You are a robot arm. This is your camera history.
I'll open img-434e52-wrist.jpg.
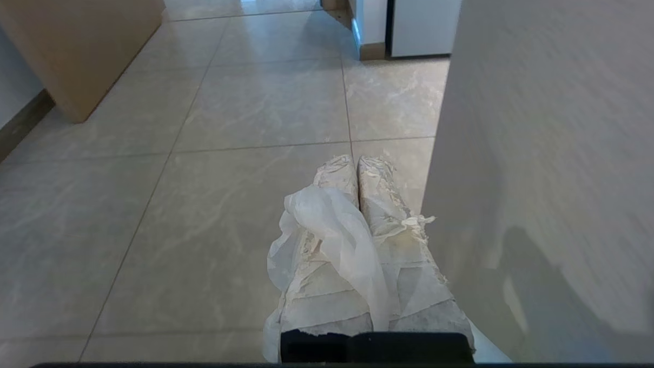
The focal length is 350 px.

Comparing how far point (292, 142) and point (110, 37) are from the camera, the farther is point (110, 37).
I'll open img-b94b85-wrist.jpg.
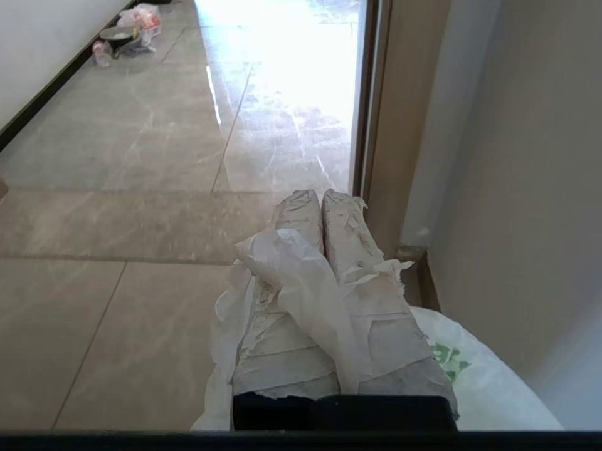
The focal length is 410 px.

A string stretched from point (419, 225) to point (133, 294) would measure 0.6 m.
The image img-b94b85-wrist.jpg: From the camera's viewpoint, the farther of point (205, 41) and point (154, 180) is point (205, 41).
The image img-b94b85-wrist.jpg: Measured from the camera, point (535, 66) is 0.4 m away.
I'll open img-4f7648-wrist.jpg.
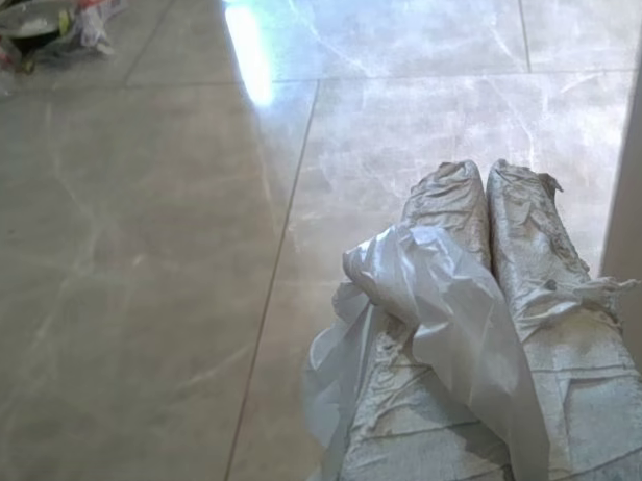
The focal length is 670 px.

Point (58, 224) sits 1.2 m from the camera.
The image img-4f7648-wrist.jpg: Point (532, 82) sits 1.2 m from the camera.
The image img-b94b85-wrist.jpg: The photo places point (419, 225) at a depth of 0.8 m.
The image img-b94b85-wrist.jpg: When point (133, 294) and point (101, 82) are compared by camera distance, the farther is point (101, 82).
